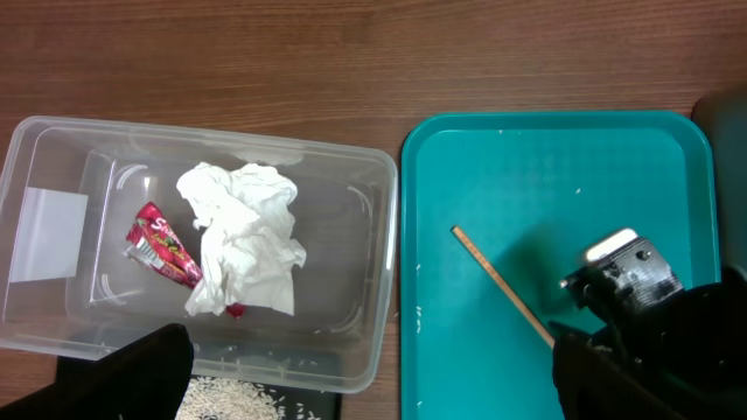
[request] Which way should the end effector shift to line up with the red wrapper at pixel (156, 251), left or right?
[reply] The answer is left.
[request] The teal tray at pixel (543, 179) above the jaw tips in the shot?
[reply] Yes.
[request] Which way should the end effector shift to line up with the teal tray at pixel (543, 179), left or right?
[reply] The answer is right.
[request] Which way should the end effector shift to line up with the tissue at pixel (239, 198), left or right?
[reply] The answer is left.
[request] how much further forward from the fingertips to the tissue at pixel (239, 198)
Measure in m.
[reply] The tissue at pixel (239, 198): 0.249 metres.
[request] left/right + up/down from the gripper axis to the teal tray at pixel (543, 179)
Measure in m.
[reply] Move the gripper 0.172 metres right and 0.069 metres down.
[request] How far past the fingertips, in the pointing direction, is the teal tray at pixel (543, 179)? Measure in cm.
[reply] 29.1 centimetres ahead.
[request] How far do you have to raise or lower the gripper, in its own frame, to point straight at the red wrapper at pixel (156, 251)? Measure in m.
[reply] Shift 0.117 metres down.
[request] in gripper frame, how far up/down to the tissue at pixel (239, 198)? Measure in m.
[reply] For the arm to point straight at the tissue at pixel (239, 198), its up/down shift in the gripper's own frame is 0.072 metres down.
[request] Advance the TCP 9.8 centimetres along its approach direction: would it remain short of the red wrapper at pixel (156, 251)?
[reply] yes
